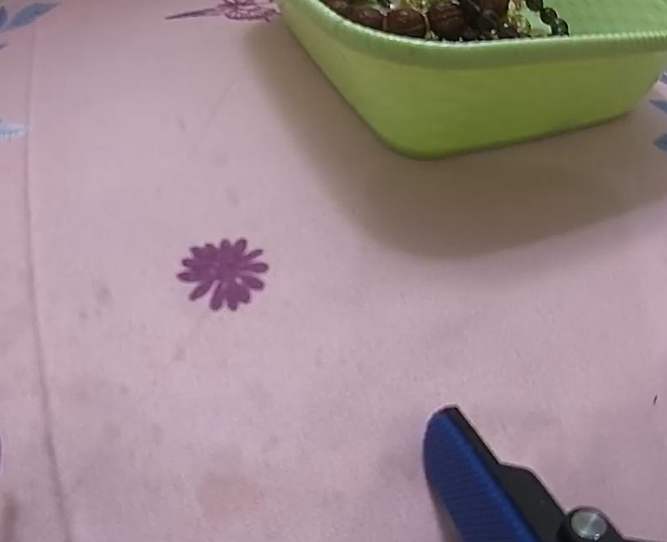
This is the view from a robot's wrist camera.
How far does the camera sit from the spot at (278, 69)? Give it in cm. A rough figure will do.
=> ~22 cm.
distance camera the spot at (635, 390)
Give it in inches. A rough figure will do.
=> ~5 in.
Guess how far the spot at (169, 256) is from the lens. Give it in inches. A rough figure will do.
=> ~6 in.
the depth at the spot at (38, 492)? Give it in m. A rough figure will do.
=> ~0.10 m.
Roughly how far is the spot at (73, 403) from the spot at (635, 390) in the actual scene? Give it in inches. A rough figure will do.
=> ~6 in.
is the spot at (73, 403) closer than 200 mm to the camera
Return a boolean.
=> True
